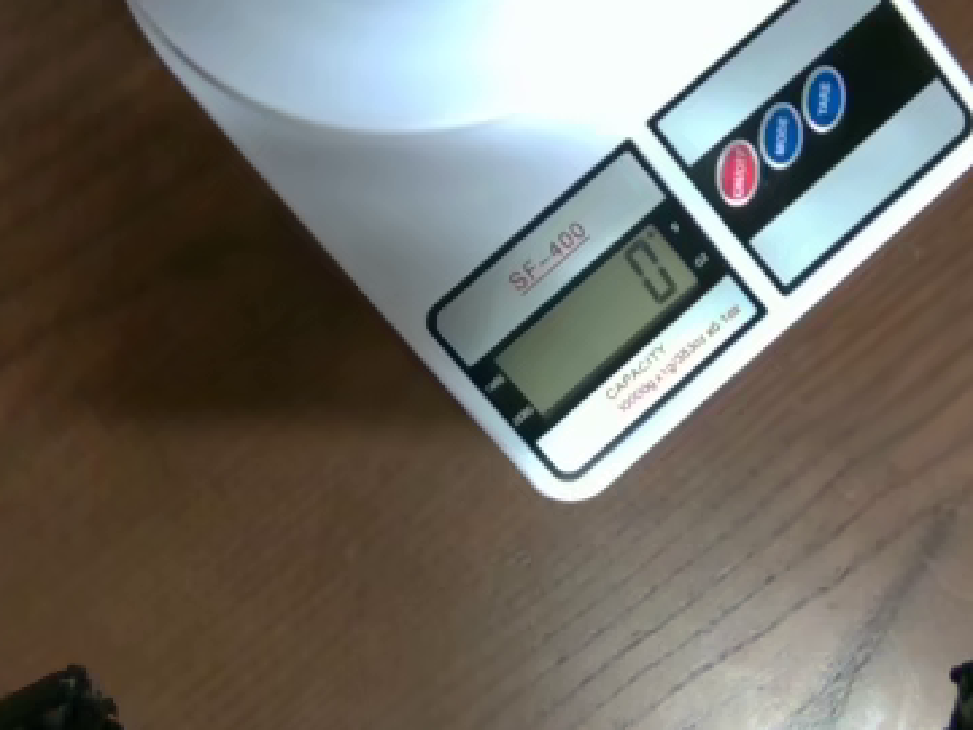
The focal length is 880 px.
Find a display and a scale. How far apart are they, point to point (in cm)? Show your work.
Display: pixel (642, 281), depth ≈ 21.7 cm
Scale: pixel (599, 138), depth ≈ 21.3 cm
Difference in the image plane ≈ 3.6 cm
Depth difference = 21.7 − 21.3 = 0.4 cm
Distance = √(difference in the image plane² + depth difference²) = √(3.6² + 0.4²) = 3.6 cm
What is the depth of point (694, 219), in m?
0.22
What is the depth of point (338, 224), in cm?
21.0
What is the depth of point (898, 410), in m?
0.24
